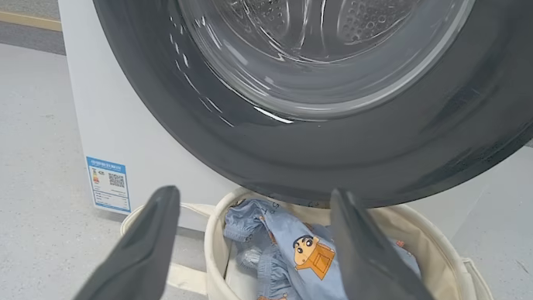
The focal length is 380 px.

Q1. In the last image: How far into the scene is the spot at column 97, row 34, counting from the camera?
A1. 52.4 centimeters

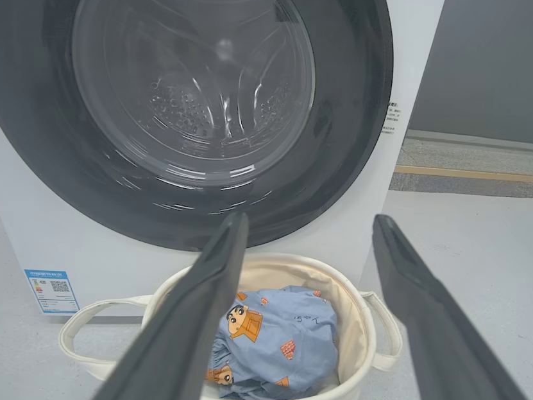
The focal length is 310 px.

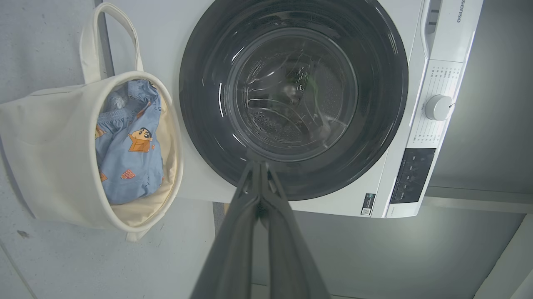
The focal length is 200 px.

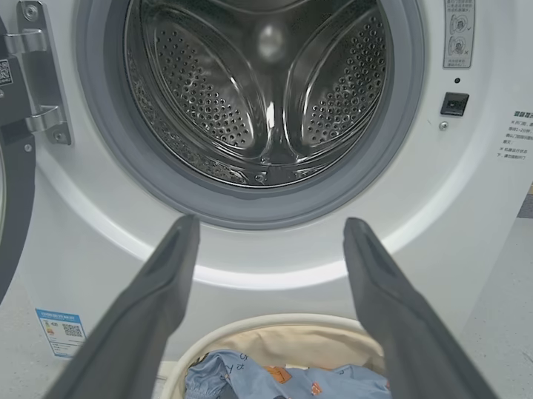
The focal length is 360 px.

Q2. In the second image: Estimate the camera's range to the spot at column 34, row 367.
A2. 61.3 centimeters

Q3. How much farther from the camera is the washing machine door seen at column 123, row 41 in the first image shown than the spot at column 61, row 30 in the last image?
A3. 11.1 centimeters

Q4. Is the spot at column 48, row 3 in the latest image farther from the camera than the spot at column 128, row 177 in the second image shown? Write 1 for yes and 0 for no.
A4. 0

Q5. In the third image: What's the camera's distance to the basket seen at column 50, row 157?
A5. 30.2 centimeters

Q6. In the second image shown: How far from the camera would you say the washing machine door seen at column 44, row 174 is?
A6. 47.7 centimeters

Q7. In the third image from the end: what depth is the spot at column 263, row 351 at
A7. 44.0 centimeters

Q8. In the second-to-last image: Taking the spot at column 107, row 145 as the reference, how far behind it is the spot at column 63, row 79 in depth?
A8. 6.4 centimeters

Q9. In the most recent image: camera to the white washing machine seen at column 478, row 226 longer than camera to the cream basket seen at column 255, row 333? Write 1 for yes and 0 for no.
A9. 0

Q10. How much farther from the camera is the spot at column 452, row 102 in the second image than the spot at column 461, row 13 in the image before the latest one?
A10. 120.6 centimeters

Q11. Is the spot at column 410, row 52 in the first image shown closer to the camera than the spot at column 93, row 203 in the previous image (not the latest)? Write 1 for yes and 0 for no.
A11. 0

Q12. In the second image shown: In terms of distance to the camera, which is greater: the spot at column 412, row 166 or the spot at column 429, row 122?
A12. The spot at column 429, row 122

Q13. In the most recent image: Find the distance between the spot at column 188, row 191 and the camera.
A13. 45.8 centimeters

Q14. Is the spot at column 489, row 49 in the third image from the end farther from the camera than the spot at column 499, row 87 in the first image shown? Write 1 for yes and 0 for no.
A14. 1

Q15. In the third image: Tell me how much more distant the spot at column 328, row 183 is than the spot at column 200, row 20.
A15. 10.4 centimeters

